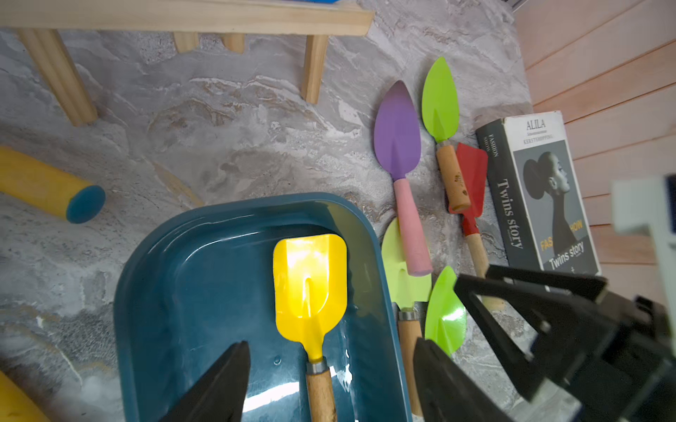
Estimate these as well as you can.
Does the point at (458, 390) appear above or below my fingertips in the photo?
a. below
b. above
a
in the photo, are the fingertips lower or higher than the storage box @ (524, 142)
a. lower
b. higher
a
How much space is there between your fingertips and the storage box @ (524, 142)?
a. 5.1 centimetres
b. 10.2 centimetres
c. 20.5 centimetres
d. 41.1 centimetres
d
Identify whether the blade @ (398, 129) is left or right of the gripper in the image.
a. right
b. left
a
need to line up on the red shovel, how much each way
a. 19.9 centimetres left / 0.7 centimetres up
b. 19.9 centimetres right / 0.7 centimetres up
b
